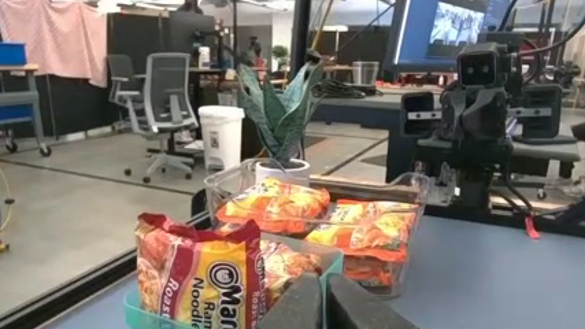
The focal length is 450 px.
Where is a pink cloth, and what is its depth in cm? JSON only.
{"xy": [58, 26], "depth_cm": 512.0}
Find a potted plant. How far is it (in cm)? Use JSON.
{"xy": [277, 108], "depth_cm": 71.3}
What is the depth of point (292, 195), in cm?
57.3
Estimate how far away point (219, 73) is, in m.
4.423
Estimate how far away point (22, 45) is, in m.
4.282
